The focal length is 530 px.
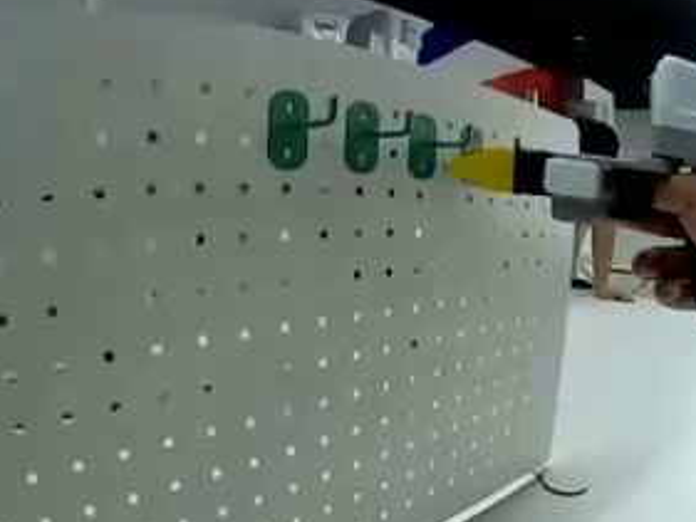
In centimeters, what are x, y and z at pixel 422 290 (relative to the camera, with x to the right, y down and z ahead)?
(5.1, 2.0, 36.3)

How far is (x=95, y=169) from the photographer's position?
0.736 feet

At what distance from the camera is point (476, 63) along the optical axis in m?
4.264

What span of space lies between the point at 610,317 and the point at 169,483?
1.457m

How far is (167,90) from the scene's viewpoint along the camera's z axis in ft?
0.793

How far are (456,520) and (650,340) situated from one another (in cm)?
96.0

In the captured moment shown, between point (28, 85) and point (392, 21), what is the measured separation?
3110 millimetres

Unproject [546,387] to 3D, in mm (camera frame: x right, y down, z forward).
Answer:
(198, 123, 487)

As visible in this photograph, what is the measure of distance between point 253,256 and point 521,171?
165mm

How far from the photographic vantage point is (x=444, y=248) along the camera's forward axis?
14.67 inches

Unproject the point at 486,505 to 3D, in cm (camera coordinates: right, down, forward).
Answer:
(12.9, 23.0, 44.4)

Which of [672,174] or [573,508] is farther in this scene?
[573,508]

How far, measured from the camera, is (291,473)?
30.5 centimetres

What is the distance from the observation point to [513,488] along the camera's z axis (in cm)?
47.3

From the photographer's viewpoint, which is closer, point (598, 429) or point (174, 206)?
point (174, 206)

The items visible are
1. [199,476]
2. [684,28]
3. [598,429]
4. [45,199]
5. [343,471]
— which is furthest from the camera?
[684,28]

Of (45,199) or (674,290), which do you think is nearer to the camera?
(45,199)

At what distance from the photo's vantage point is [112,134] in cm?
22.8

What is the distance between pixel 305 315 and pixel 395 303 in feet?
0.232

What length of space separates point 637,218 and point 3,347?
0.341m

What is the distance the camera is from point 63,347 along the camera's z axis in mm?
220

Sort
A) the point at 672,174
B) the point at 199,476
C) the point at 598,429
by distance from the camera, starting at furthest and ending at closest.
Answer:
1. the point at 598,429
2. the point at 199,476
3. the point at 672,174

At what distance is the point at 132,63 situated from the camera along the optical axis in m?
0.229
